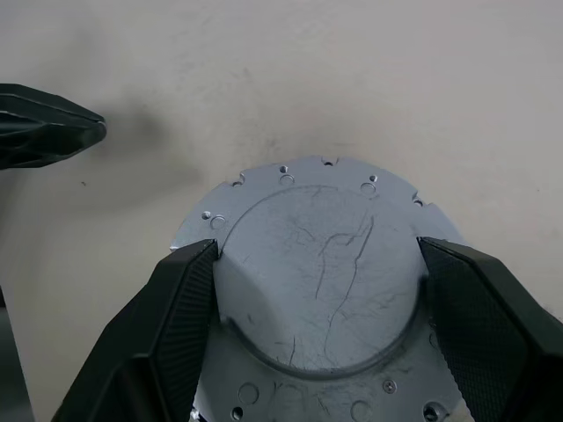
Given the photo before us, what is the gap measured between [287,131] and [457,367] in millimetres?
145

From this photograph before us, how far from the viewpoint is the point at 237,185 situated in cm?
11.5

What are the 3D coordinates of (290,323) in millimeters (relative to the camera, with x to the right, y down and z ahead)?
(3, 28, 86)

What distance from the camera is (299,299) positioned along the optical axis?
0.293 ft

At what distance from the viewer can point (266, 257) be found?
0.315 ft

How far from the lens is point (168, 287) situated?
0.227ft

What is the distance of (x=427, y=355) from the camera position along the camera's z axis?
0.278 feet

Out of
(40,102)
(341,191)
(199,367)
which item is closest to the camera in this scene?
(199,367)

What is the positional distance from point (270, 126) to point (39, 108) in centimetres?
10.9

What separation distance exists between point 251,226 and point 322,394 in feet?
0.155

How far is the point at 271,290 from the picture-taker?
0.091m

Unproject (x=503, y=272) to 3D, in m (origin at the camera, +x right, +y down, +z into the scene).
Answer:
(0.046, 0.013, 0.072)

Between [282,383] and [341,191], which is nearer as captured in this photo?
[282,383]

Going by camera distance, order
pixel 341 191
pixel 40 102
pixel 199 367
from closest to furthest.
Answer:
pixel 199 367, pixel 341 191, pixel 40 102

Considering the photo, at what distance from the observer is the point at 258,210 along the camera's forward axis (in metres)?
0.104

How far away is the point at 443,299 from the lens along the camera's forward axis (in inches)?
3.33

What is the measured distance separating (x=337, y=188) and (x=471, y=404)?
0.063 metres

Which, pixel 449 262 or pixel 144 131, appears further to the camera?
pixel 144 131

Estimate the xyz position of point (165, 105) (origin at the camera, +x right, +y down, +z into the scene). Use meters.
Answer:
(-0.070, -0.067, 0.216)

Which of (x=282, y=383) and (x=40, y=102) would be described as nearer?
(x=282, y=383)

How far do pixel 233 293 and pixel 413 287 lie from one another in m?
0.047

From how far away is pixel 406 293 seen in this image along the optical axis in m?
0.090

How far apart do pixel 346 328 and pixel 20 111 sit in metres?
0.147
